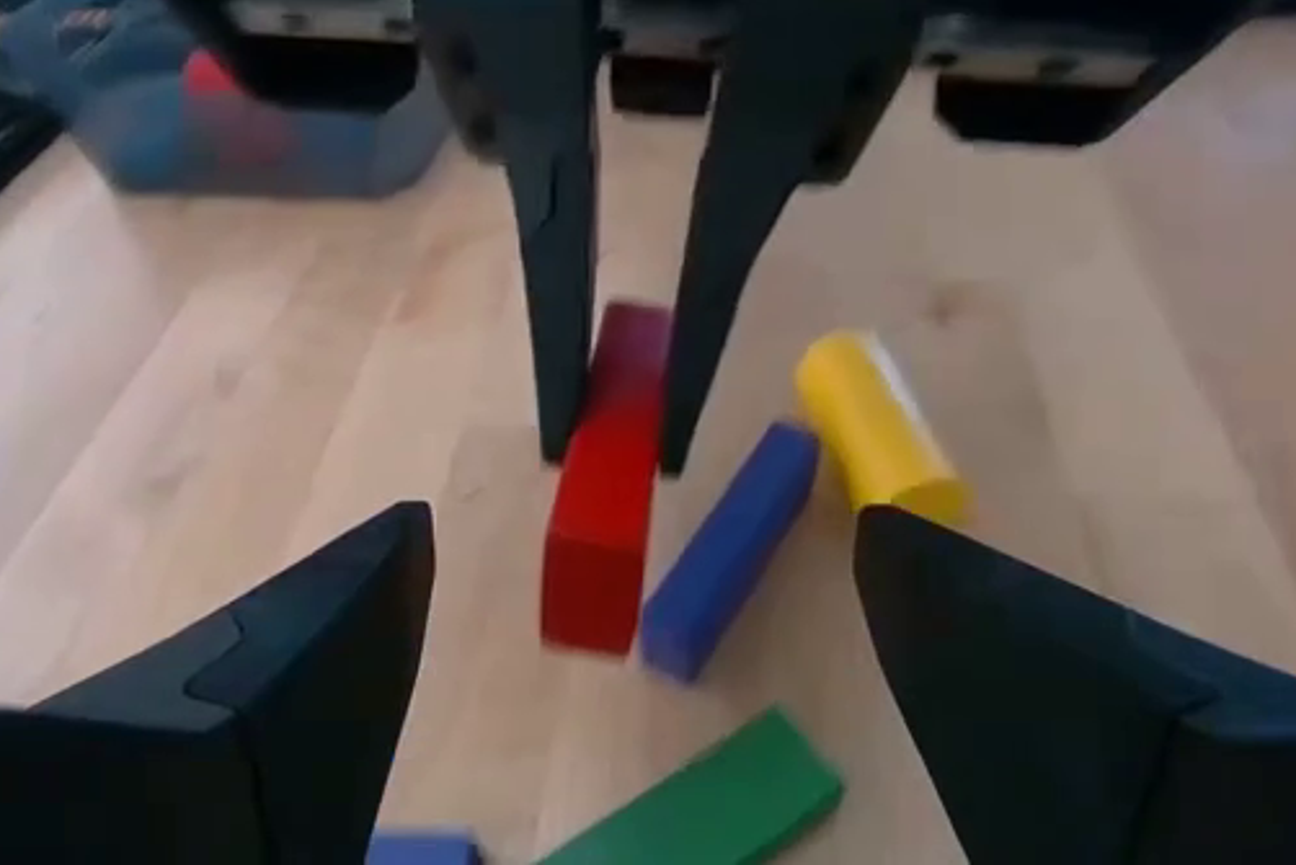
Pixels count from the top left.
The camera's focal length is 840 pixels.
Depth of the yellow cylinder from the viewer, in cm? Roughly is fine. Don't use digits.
Twenty-three centimetres.

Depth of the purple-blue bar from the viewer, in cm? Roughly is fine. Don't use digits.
Twenty-two centimetres.

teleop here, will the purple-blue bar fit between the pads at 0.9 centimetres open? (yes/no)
No.

